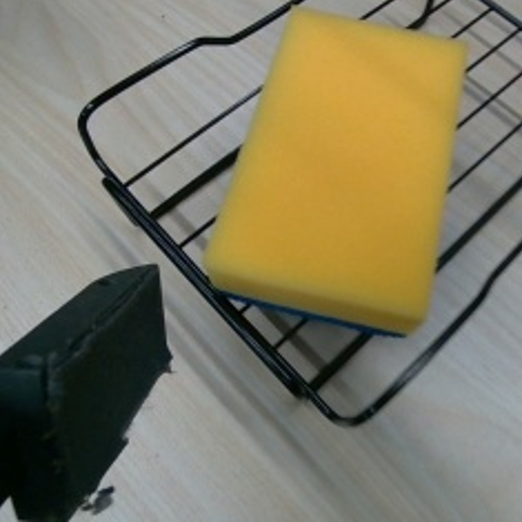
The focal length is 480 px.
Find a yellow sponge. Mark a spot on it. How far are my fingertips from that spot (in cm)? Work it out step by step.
Where the fingertips would meet: pixel (366, 283), depth ~ 11.2 cm
Yellow sponge: pixel (327, 227), depth ~ 14.9 cm
Forward = object depth - fingertip depth = 14.9 - 11.2 = 3.7 cm
Right of the fingertips ~ -0.9 cm
Down from the fingertips ~ -1.5 cm
Distance = sqrt(forward**2 + right**2 + down**2) = sqrt(3.7**2 + (-0.9)**2 + (-1.5)**2) = 4.1 cm
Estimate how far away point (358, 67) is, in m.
0.173
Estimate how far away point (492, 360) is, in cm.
20.4
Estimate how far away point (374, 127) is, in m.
0.164
